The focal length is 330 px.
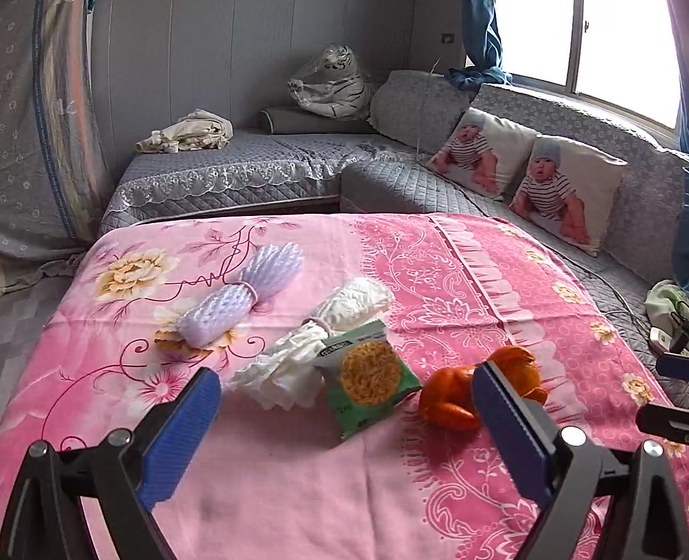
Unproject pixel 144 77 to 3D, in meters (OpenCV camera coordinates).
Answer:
(-1.227, -1.241, 1.444)

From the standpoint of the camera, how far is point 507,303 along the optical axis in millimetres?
352

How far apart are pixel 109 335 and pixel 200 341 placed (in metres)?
0.12

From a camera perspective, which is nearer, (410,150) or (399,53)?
(410,150)

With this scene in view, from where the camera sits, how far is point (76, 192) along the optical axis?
1.19 metres

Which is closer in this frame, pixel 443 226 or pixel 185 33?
pixel 443 226

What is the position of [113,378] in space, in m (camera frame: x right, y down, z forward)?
(-0.203, 0.087, 0.227)

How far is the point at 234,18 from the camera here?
1488mm

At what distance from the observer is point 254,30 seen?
5.228ft

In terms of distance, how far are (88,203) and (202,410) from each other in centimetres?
177.5

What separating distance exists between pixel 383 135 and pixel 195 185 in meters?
1.35

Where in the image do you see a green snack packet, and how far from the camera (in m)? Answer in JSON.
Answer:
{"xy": [370, 385], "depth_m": 0.224}

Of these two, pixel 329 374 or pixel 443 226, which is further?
pixel 443 226

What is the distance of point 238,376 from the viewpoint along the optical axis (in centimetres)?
22.6

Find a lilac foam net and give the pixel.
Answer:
(244, 294)

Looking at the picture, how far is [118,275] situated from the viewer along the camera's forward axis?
13.62 inches

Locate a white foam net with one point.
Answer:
(313, 342)

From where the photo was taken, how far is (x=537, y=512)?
161mm

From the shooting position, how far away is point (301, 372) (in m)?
0.23

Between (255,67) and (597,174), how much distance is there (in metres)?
1.99
